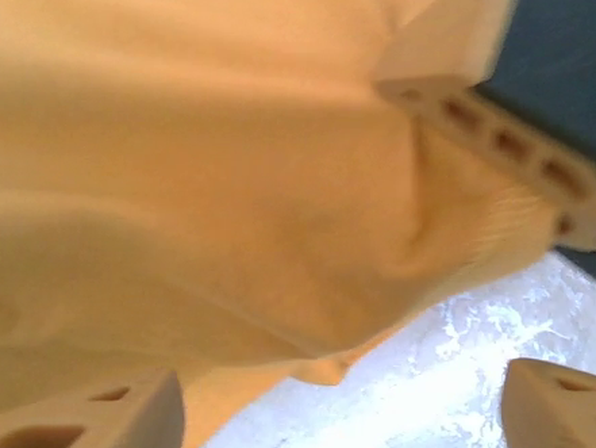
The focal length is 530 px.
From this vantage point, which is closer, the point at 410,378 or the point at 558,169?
the point at 558,169

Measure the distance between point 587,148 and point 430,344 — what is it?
17.1cm

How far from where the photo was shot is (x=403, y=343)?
234 millimetres

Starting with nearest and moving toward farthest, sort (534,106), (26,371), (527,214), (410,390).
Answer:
(534,106), (527,214), (26,371), (410,390)

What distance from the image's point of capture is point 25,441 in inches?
3.03

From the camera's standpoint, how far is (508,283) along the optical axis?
24.9cm

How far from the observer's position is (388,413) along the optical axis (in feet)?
0.749

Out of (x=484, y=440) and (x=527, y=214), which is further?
(x=484, y=440)

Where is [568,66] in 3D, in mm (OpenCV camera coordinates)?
(45, -26, 84)

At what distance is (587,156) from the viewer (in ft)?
0.263

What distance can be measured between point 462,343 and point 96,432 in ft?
0.646

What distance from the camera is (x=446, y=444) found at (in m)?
0.231

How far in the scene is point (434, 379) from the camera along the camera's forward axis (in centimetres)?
23.4

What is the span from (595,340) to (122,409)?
0.246 meters

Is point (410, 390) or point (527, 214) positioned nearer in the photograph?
point (527, 214)

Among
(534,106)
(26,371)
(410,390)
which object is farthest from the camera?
(410,390)

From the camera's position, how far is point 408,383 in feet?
0.761

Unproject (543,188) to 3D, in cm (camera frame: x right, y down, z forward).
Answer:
(4.7, -0.7, 9.8)

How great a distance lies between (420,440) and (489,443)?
1.31 inches

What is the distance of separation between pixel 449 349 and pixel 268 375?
0.084 m

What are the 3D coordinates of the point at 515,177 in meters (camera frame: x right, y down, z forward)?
(0.044, -0.009, 0.103)

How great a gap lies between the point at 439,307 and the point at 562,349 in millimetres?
67

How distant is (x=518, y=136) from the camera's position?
9.2 centimetres
